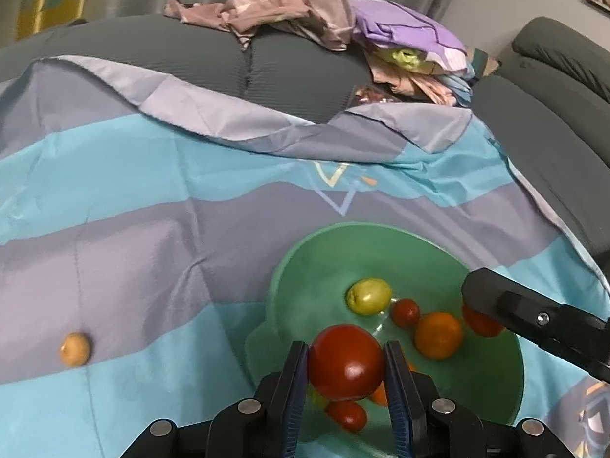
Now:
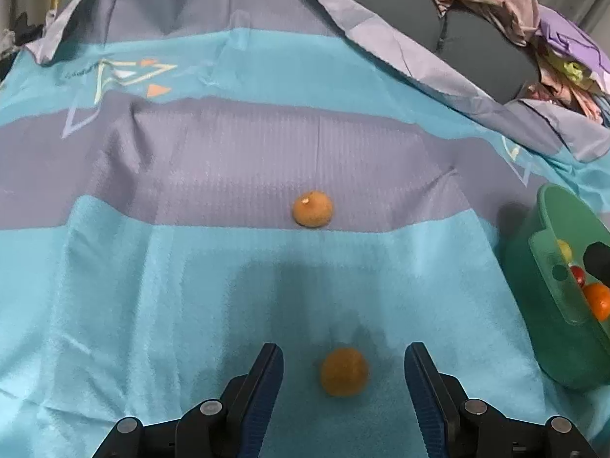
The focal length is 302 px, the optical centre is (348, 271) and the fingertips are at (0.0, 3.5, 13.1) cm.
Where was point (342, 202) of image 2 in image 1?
[103, 329]
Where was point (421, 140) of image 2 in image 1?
[178, 226]
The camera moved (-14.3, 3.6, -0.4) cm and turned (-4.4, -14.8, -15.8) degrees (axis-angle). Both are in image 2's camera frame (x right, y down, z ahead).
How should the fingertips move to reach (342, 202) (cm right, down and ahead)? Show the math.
Same point in image 1: (103, 329)
Lens distortion: too large to triangulate
Depth by eye ≈ 23.0 cm
Right of the camera ≈ -0.5 cm
Down from the camera ≈ -5.4 cm
Offset = (right, down, depth) - fingertips = (-0.5, -5.4, 23.0) - (0.0, 3.5, 13.1) = (-0.5, -8.9, 9.9) cm
Between the fingers? no
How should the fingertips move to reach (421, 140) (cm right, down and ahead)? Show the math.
Same point in image 1: (178, 226)
Lens distortion: too large to triangulate
Depth by eye ≈ 27.5 cm
Right of the camera ≈ 7.3 cm
Down from the camera ≈ -13.1 cm
Offset = (right, down, depth) - fingertips = (7.3, -13.1, 27.5) - (0.0, 3.5, 13.1) = (7.3, -16.6, 14.4) cm
Between the fingers? no
